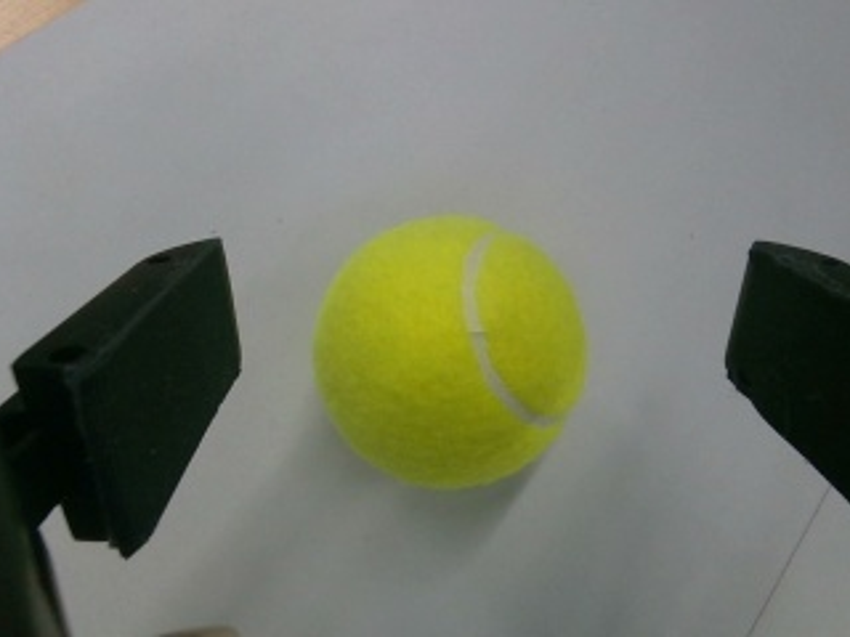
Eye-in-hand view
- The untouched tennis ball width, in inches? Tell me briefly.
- Side to side, the width of the untouched tennis ball is about 2.3 inches.
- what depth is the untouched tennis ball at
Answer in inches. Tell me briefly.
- The untouched tennis ball sits 4.4 inches from the camera.
